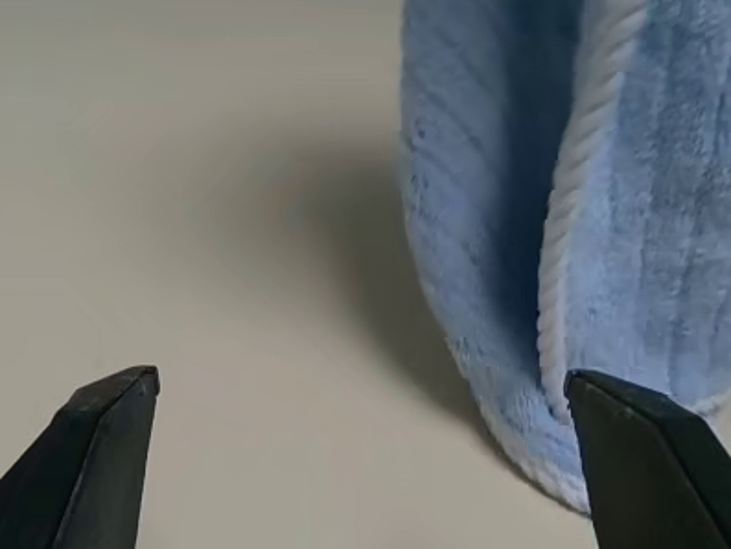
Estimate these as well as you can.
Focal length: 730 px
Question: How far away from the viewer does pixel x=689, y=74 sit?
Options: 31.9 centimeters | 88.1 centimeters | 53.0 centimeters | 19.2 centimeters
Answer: 19.2 centimeters

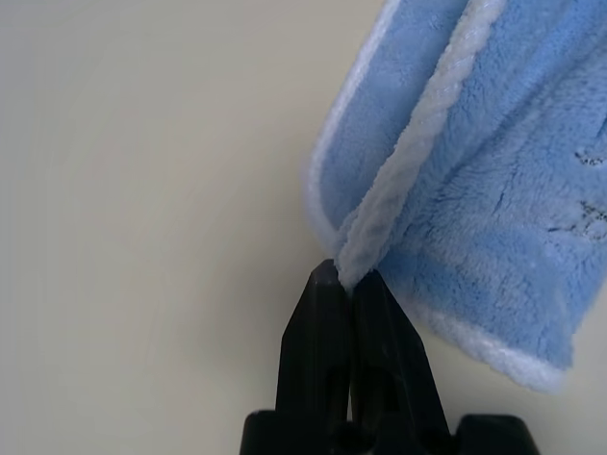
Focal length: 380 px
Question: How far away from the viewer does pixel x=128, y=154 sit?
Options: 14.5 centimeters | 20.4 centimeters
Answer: 20.4 centimeters

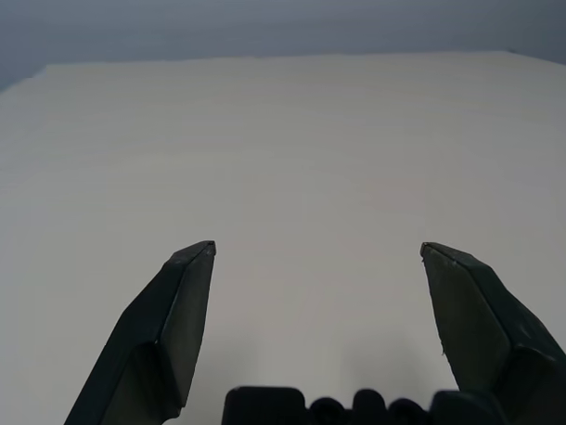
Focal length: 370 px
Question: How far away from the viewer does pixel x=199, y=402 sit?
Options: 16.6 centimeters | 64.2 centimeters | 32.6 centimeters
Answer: 16.6 centimeters

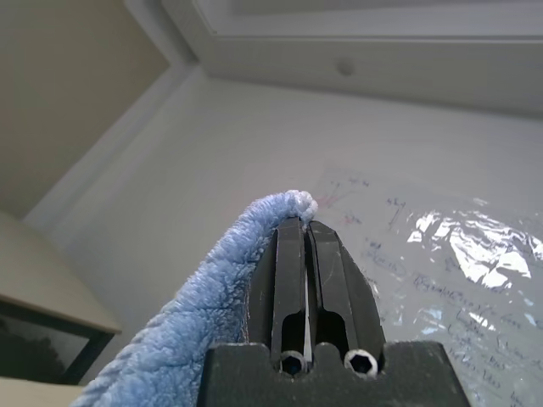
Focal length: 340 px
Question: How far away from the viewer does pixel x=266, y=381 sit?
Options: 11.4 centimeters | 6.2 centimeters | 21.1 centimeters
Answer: 6.2 centimeters

